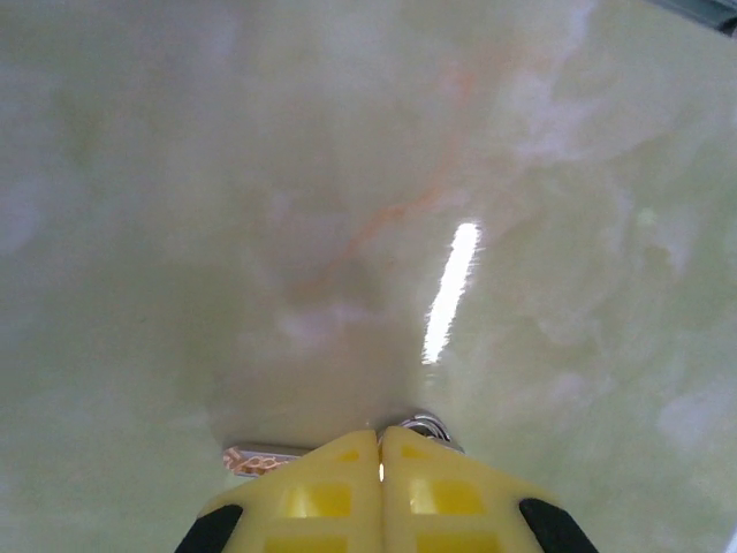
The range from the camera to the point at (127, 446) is 9.2 cm.
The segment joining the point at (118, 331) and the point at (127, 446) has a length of 2.6 cm.
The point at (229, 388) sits 9.2 cm from the camera.
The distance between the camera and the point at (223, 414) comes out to 9.3 cm.
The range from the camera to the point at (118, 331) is 8.6 cm.
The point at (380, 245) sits 8.9 cm from the camera.
